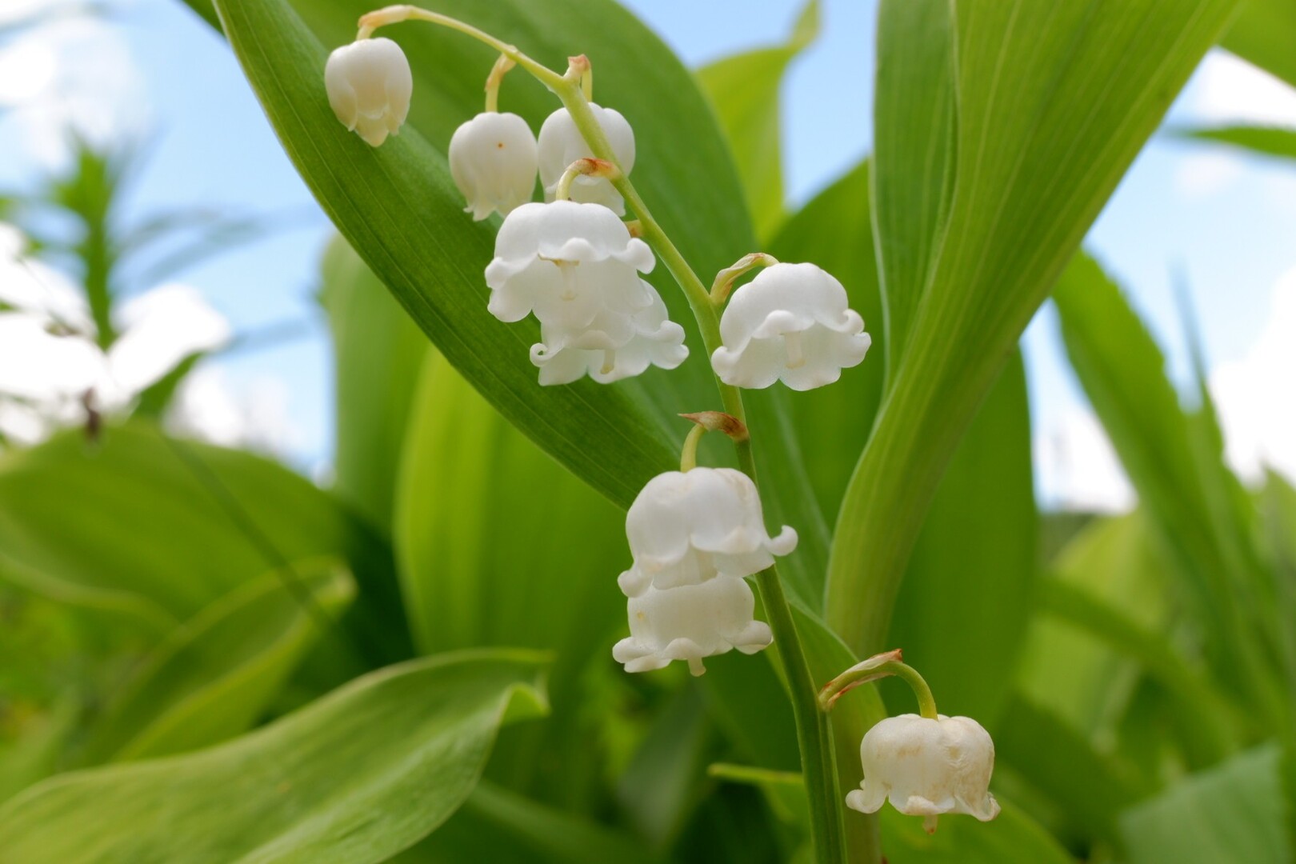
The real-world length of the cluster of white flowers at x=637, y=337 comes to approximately five centimetres.
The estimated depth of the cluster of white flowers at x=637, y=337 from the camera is eight centimetres.
